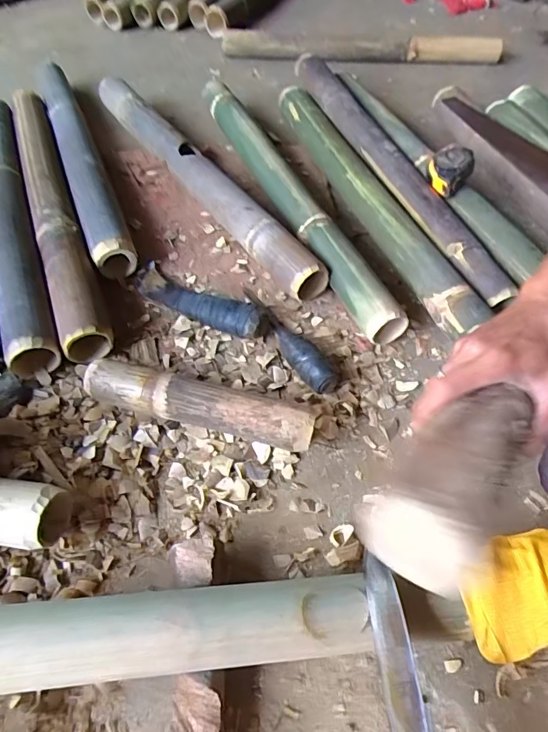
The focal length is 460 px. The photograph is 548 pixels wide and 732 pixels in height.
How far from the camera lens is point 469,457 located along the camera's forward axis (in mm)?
282

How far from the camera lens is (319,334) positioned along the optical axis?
1.915 feet

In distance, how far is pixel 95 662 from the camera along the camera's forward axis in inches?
12.60

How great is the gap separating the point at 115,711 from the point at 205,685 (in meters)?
0.086

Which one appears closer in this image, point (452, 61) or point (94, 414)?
point (94, 414)

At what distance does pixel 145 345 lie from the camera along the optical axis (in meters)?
0.562

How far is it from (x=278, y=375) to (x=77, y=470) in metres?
0.242

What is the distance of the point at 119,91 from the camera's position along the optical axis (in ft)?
2.931

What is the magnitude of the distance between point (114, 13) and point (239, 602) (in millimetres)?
1595

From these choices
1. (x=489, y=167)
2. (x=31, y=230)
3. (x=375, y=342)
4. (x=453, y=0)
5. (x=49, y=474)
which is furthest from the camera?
(x=453, y=0)

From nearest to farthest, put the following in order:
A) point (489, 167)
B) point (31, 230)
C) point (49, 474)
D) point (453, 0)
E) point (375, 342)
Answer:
1. point (49, 474)
2. point (375, 342)
3. point (31, 230)
4. point (489, 167)
5. point (453, 0)

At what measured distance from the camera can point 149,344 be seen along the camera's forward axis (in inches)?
22.41

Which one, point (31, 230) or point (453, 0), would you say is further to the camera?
point (453, 0)

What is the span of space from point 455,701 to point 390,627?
4.83 inches

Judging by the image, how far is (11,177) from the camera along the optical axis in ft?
2.363

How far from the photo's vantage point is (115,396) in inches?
19.22

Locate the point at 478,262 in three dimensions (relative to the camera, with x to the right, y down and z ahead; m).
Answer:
(0.266, -0.135, 0.595)

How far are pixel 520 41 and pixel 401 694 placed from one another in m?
1.289

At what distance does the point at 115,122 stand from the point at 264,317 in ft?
1.881

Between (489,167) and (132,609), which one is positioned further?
(489,167)

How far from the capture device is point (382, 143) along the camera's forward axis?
71.1 cm

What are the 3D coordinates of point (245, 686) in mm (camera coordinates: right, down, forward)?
(-24, 265, 378)

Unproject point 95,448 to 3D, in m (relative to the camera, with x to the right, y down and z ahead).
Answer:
(-0.189, 0.088, 0.485)
